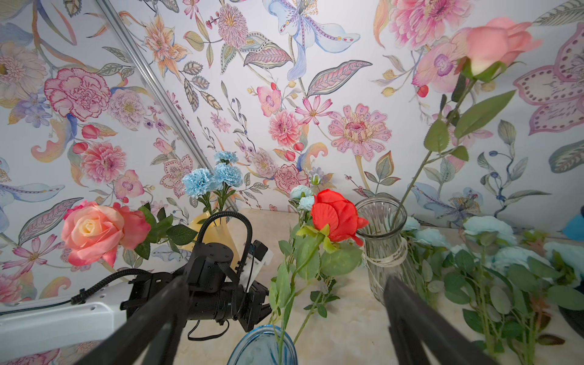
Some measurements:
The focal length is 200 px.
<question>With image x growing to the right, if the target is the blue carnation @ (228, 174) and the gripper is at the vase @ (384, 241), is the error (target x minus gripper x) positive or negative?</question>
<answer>Negative</answer>
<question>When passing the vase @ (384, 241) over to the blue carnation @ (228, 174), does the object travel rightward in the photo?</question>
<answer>No</answer>
